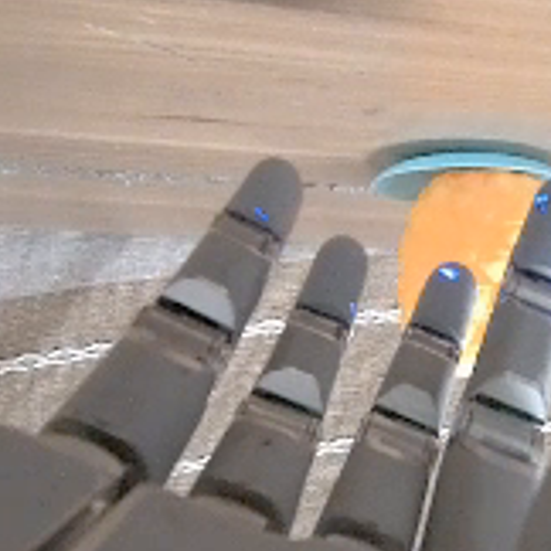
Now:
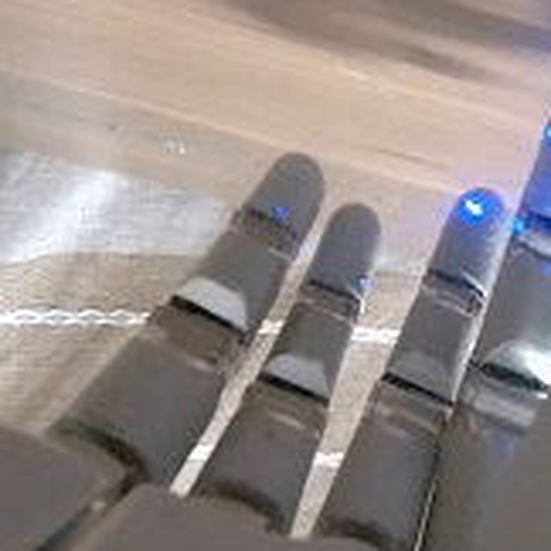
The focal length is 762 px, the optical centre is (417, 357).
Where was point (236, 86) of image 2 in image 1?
[23, 76]
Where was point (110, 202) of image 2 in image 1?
out of view
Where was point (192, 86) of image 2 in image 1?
out of view
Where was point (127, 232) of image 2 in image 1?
out of view
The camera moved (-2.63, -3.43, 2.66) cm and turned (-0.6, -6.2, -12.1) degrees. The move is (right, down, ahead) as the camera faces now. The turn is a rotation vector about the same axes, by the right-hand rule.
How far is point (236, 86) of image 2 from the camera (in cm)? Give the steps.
Same point in image 1: (23, 76)
Lens distortion: small, but non-square pixels can throw off triangulation
Estimated depth ≈ 24.5 cm
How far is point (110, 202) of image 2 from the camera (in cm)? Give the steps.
Same point in image 1: out of view, so can't triangulate
Estimated depth ≈ 63.8 cm
